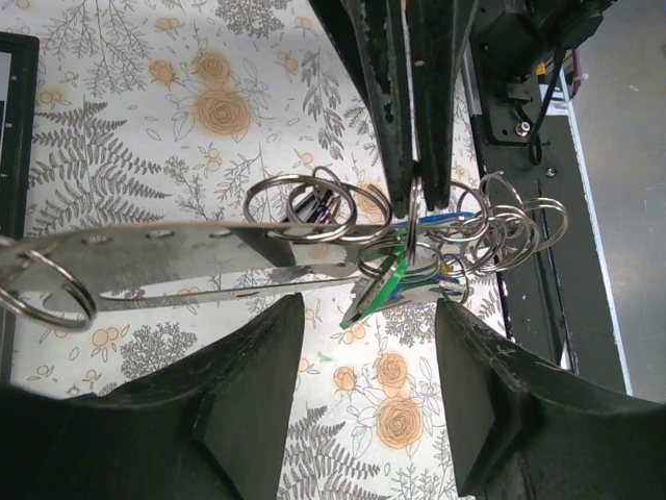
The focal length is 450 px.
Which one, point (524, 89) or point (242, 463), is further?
point (524, 89)

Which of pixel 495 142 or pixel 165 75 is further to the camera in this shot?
pixel 495 142

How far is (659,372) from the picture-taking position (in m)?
0.421

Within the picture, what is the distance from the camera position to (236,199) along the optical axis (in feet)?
1.196

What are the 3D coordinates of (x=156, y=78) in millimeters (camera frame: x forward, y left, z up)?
(372, 140, 137)

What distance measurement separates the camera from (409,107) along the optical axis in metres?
0.086

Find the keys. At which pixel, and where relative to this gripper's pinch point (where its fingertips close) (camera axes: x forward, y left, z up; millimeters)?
(390,282), offset (-27, -4, 11)

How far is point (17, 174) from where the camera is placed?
31.4 cm

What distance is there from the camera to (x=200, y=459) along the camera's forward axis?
0.219 feet

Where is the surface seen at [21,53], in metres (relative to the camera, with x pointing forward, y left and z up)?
(0.332, 0.216, 0.137)

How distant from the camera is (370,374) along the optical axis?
14.08 inches

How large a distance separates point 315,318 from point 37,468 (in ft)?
1.049

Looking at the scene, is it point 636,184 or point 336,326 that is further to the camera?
point 636,184

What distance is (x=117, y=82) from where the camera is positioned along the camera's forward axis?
14.32 inches

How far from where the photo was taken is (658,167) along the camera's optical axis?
486mm

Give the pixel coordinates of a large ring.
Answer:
(26, 286)

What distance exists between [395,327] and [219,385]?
0.305m

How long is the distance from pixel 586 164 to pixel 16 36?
1.684 feet
